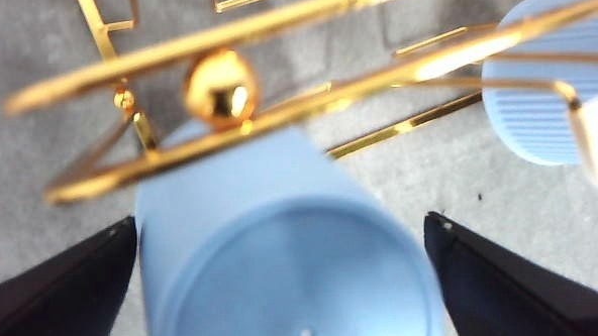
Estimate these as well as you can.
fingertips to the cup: 0.04 m.
